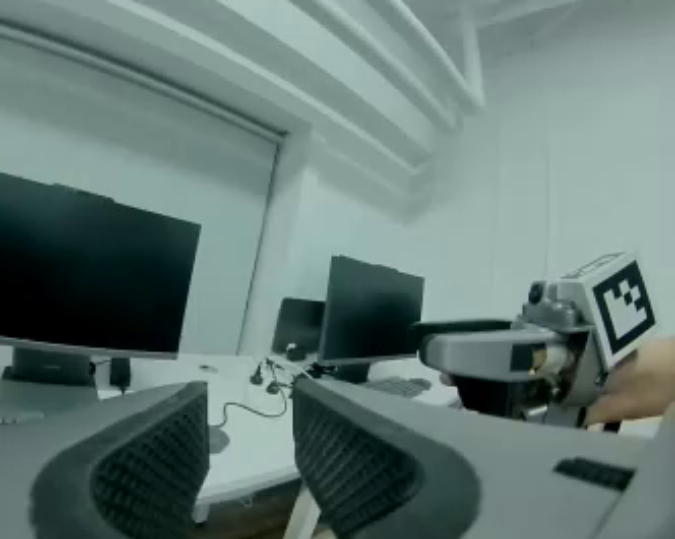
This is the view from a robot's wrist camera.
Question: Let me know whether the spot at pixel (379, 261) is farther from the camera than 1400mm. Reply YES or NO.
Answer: YES.

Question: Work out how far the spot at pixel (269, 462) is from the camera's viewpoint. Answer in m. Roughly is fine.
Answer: 0.52m.

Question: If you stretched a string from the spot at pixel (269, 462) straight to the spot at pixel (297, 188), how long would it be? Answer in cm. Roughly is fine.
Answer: 114cm.

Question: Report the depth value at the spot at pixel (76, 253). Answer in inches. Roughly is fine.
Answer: 18in.

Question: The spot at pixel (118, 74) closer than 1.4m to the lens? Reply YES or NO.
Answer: YES.

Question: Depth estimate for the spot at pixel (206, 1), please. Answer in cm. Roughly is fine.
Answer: 81cm.

